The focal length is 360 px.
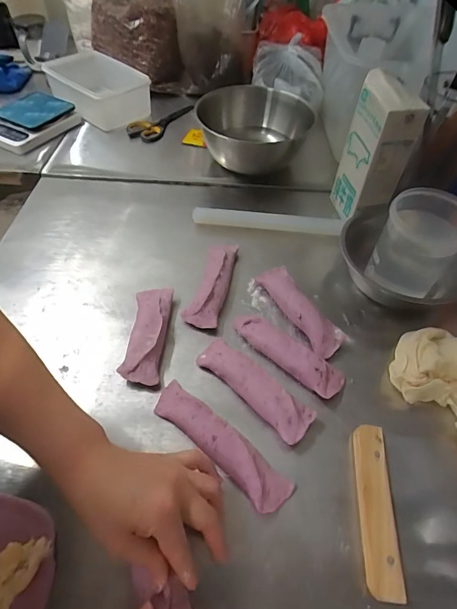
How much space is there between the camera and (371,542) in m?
0.32

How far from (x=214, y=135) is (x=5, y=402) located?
0.51 meters

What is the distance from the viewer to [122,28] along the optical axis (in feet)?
2.62

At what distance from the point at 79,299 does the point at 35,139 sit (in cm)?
43.7

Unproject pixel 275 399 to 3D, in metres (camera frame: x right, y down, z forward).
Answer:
(0.051, 0.105, 0.393)

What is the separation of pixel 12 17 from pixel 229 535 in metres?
1.25

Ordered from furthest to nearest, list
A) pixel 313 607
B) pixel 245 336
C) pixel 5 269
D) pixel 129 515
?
pixel 5 269, pixel 245 336, pixel 313 607, pixel 129 515

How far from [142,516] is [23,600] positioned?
0.15m

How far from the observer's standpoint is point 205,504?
304 mm

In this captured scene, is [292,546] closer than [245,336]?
Yes

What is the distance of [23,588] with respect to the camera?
0.30 meters

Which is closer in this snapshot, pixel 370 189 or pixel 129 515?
pixel 129 515

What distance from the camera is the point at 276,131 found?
0.72 meters

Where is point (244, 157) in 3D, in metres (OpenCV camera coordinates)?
(0.029, -0.258, 0.629)

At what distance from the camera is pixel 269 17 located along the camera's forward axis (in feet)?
2.68

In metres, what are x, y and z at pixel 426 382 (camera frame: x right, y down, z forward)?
(0.223, 0.088, 0.403)

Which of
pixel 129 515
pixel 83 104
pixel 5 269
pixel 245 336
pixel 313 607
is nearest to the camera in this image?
pixel 129 515

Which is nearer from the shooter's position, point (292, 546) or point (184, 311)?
point (292, 546)

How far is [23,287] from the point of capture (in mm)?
510

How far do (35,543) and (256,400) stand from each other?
247 millimetres

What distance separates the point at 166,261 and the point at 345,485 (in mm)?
381

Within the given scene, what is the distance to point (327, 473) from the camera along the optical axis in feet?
1.24

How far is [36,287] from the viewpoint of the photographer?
516mm
